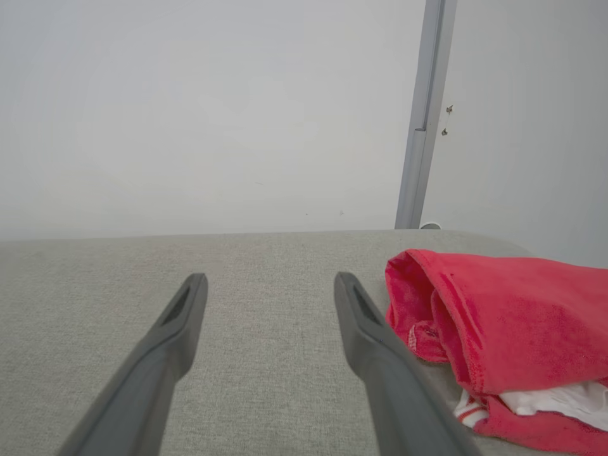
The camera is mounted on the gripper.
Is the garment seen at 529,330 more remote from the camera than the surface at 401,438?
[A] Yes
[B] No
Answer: [A] Yes
